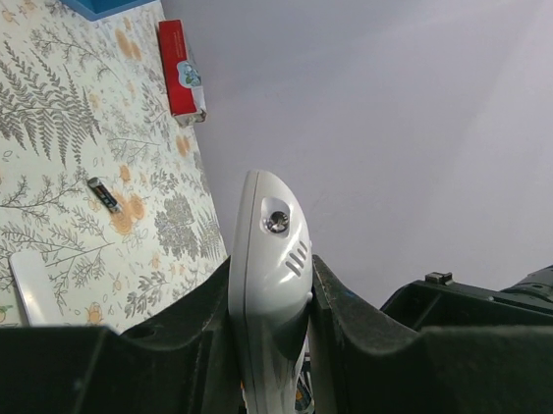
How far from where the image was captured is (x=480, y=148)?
75.3 cm

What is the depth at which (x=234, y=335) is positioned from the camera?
0.321 ft

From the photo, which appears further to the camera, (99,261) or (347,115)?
(347,115)

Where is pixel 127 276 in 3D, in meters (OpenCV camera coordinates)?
(-0.146, 0.068, 0.374)

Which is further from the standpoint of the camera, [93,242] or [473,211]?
[473,211]

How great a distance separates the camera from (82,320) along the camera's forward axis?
0.293 meters

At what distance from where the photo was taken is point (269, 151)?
2.635 feet

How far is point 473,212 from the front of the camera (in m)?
0.758

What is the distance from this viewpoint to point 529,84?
2.420 ft

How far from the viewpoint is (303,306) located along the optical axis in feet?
0.336

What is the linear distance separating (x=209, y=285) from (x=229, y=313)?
0.048 feet

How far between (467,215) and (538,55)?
0.334m

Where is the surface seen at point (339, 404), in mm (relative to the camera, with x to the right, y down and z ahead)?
(10, 32, 61)

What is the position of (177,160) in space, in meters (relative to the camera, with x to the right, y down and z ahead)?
(-0.157, -0.074, 0.615)

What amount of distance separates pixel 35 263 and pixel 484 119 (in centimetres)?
78.2

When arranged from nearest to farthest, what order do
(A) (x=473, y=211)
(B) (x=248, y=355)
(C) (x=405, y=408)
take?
(C) (x=405, y=408), (B) (x=248, y=355), (A) (x=473, y=211)

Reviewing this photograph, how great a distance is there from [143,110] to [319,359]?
0.513 meters

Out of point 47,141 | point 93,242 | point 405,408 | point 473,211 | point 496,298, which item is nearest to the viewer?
point 405,408

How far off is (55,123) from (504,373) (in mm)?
370

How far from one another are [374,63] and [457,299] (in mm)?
663

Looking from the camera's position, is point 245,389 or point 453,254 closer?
point 245,389

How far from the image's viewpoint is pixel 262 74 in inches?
31.57

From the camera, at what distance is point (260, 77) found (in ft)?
2.633
